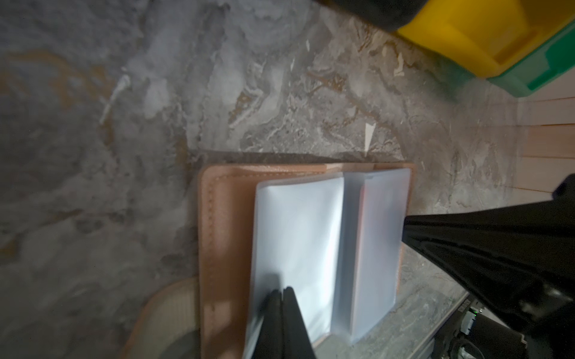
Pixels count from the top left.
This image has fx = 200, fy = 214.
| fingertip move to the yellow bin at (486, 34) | Right 103 mm / up 105 mm / forward 60 mm. |
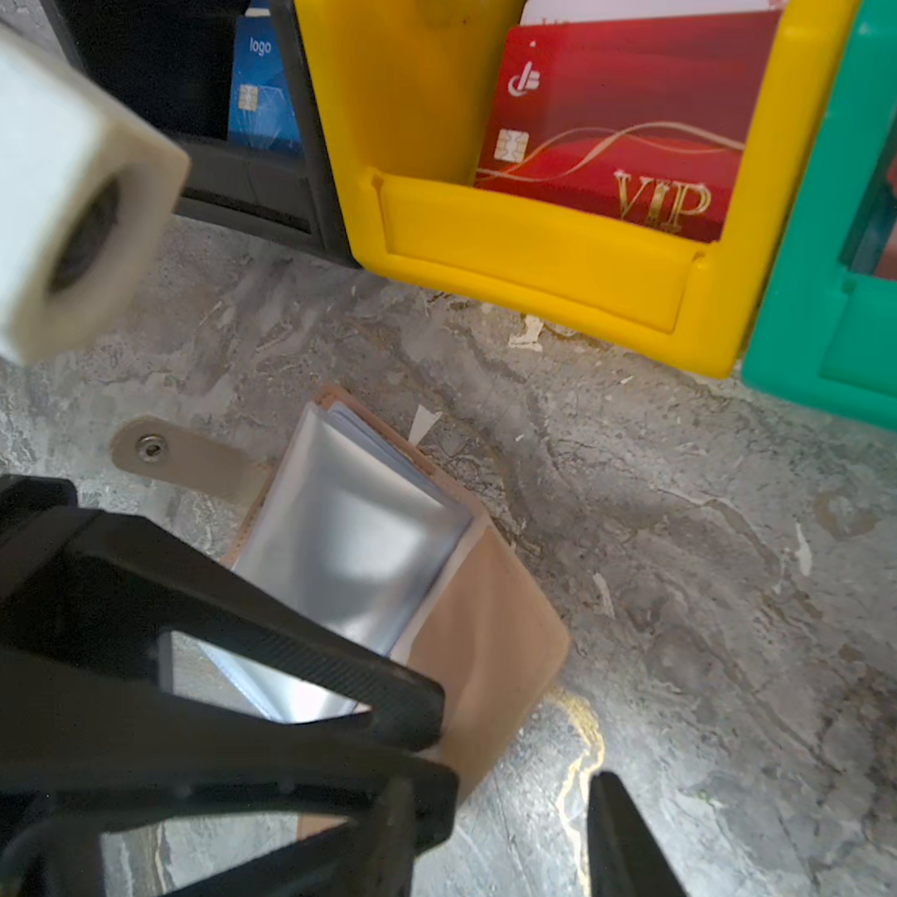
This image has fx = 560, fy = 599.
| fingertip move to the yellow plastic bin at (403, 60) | Left 29 mm / up 119 mm / forward 127 mm. |
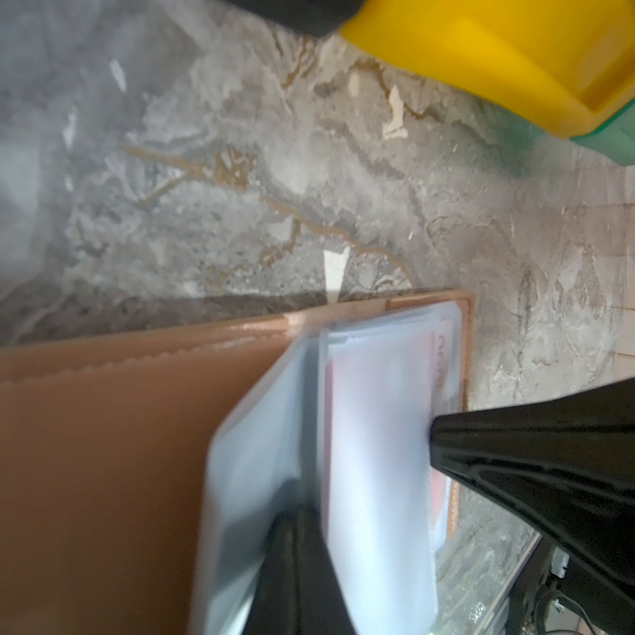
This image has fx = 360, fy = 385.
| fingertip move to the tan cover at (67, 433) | Left 39 mm / up 45 mm / back 16 mm. |
